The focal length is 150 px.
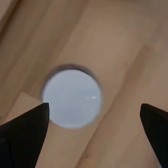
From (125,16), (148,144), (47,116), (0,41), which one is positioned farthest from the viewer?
(148,144)

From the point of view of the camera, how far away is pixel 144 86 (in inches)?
10.02

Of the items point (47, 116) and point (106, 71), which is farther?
point (106, 71)

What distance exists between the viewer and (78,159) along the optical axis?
25.2 centimetres

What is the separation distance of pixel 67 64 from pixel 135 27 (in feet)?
0.408

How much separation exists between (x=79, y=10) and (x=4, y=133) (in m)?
0.215

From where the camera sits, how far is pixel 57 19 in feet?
0.744

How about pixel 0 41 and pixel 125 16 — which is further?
pixel 125 16

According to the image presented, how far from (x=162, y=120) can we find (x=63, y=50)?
0.181 meters

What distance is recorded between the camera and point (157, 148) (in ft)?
0.289

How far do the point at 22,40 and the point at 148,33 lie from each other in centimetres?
19.9

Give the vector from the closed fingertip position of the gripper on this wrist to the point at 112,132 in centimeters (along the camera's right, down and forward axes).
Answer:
(3.8, 6.2, 14.6)

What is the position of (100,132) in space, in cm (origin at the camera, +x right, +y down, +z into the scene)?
(2.9, 8.2, 25.3)

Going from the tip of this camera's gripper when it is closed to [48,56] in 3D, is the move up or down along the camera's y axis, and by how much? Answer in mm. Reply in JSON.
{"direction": "up", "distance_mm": 62}

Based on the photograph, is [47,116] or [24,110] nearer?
[47,116]

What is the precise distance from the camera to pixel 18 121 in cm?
7.5

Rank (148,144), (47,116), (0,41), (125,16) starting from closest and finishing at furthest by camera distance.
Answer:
1. (47,116)
2. (0,41)
3. (125,16)
4. (148,144)

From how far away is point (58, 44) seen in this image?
0.755 feet

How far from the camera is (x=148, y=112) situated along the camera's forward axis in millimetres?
98

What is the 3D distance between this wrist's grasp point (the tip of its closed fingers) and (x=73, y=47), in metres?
0.148

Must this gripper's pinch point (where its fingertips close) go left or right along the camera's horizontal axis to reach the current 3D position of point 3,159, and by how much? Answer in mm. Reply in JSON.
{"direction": "left", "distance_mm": 39}

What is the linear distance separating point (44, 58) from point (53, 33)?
4.0cm

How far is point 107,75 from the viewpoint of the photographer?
244 mm

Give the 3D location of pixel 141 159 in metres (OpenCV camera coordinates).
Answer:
(0.103, 0.134, 0.268)

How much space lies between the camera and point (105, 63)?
0.242 metres

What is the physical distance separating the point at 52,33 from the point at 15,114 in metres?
0.136

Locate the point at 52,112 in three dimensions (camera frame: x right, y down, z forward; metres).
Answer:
(-0.043, 0.039, 0.203)
